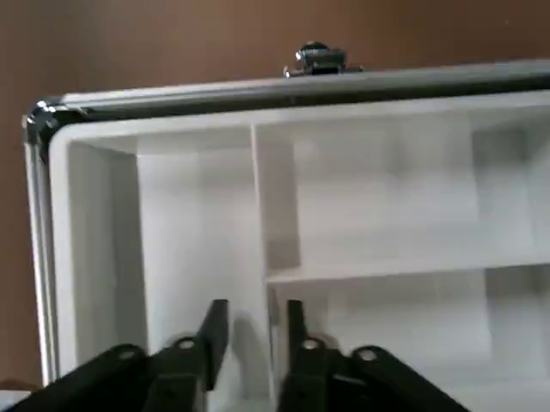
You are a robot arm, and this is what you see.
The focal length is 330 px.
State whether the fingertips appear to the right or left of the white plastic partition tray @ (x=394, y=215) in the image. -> Left
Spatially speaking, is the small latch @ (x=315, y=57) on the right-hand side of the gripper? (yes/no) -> Yes
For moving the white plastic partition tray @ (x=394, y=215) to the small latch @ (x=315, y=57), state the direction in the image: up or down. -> Up
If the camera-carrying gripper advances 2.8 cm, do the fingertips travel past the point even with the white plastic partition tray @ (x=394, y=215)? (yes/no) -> Yes
